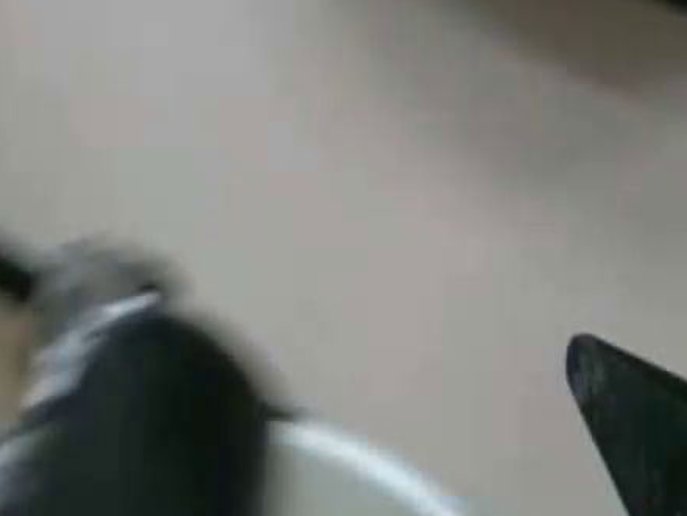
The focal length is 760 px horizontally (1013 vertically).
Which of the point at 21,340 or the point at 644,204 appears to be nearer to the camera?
the point at 644,204

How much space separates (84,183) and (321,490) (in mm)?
422

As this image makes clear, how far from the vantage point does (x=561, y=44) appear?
0.474m

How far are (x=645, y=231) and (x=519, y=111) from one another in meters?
0.093

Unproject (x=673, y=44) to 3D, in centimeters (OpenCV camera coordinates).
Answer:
(17.7, -8.7, 45.2)

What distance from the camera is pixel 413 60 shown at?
0.508 meters

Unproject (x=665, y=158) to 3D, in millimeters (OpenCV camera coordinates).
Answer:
(183, -42, 476)

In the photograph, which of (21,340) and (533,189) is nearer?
(533,189)

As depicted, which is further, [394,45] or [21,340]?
[21,340]

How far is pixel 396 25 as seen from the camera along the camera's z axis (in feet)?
1.655

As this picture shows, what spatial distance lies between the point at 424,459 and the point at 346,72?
249mm

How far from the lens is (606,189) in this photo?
49.5cm

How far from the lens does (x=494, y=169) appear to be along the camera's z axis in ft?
1.697

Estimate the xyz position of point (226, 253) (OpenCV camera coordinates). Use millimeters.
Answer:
(-99, -2, 629)

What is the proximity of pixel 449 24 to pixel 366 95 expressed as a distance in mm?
67

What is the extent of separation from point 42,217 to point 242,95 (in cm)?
25.7

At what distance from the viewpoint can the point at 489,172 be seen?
0.519m

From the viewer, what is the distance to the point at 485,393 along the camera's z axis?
0.586 metres

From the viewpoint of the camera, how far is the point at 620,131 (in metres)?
0.480

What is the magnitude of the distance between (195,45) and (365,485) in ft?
1.090

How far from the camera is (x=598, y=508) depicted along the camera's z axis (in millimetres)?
585
